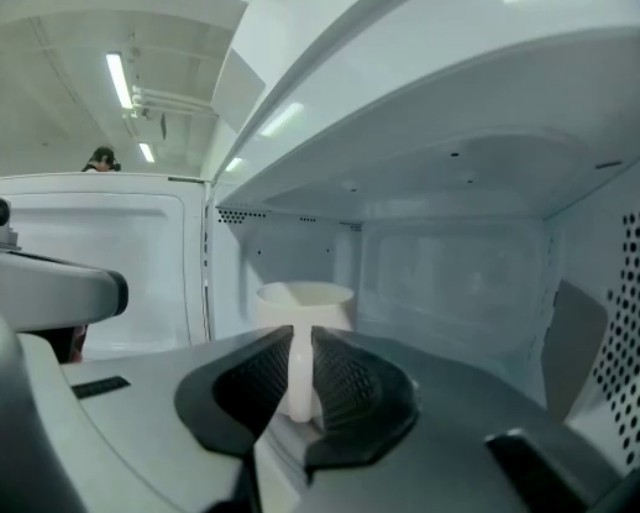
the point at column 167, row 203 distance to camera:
15.9 centimetres
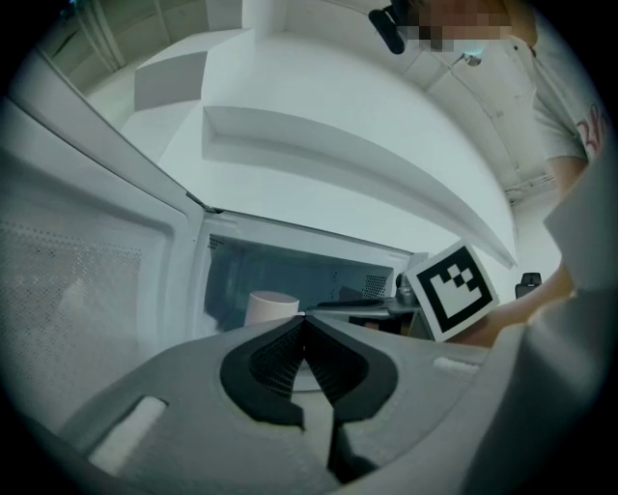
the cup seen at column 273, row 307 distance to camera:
20.5 centimetres
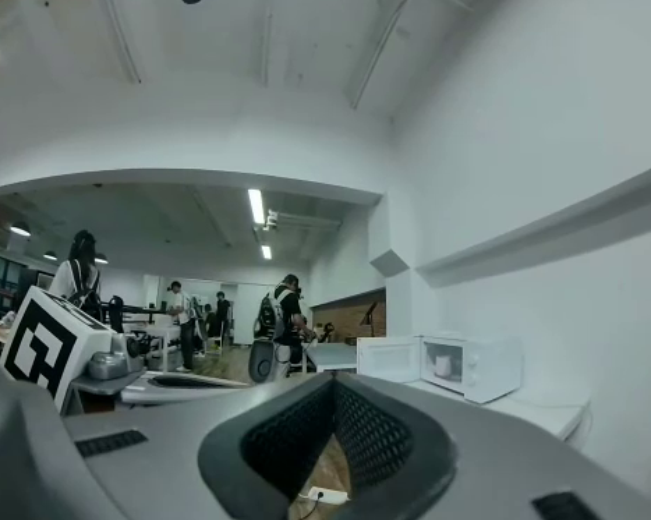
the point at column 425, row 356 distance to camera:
101.3 centimetres
